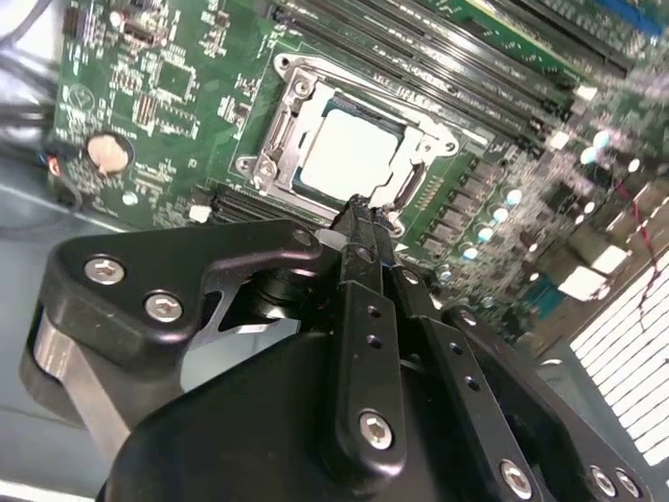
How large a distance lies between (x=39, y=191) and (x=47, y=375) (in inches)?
7.77

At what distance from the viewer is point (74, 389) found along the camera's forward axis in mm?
69

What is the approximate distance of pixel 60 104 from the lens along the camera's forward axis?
0.20 metres

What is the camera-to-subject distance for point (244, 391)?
0.07 meters

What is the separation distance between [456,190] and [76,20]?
0.657 ft

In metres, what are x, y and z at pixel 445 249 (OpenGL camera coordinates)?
(0.068, 0.000, -0.251)

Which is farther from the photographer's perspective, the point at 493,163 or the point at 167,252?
the point at 493,163

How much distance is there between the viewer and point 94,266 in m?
0.07

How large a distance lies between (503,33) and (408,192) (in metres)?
0.09

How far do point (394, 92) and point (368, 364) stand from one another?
162mm

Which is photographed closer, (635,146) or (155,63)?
(155,63)

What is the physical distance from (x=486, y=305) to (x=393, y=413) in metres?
0.23

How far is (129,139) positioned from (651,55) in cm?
26.1

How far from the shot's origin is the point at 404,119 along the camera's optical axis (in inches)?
8.20

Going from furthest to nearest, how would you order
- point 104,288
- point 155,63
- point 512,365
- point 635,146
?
point 635,146
point 155,63
point 512,365
point 104,288

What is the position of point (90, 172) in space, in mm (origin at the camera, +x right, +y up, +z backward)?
(-132, 42, -224)

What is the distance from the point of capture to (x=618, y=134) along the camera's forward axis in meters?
0.21

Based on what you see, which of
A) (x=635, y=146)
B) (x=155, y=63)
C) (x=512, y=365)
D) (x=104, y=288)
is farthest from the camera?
(x=635, y=146)

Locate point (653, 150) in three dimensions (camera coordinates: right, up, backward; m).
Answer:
(0.171, 0.053, -0.218)

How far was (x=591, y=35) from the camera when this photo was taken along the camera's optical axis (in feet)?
0.60

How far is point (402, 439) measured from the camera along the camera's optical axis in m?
0.06

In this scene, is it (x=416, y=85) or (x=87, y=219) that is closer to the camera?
(x=416, y=85)

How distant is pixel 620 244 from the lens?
0.23 m
